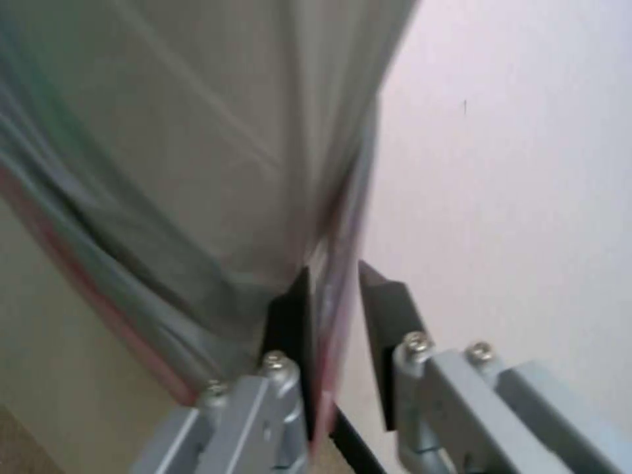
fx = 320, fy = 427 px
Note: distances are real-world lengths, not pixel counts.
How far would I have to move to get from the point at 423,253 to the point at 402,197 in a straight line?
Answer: 8.6 cm
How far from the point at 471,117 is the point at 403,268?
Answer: 22.8 cm
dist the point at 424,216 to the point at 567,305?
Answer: 24.5 cm
